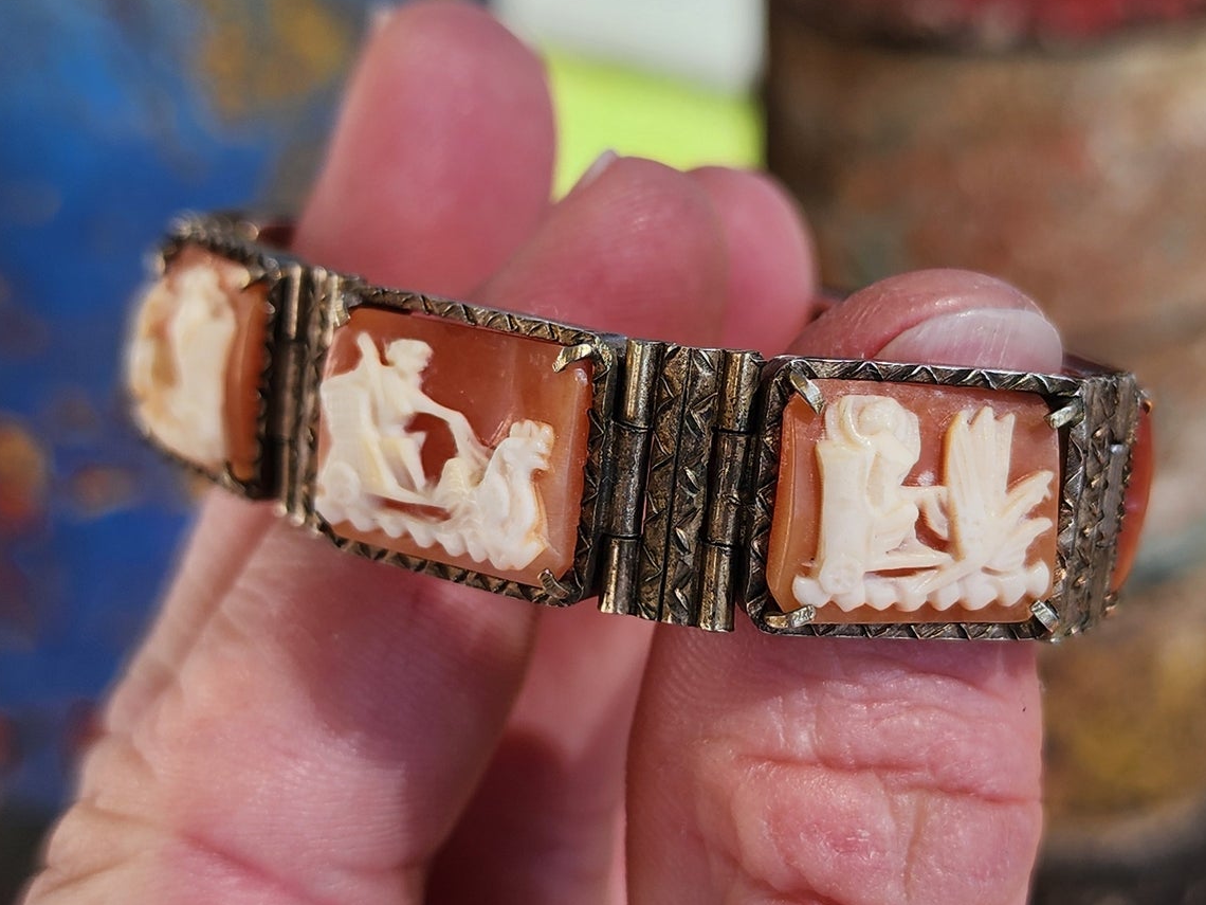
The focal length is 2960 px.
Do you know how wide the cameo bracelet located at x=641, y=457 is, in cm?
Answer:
1.6 centimeters
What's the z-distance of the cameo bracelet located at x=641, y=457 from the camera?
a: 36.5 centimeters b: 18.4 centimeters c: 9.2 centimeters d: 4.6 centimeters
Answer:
b
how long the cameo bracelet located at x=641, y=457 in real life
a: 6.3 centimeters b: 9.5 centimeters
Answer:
a
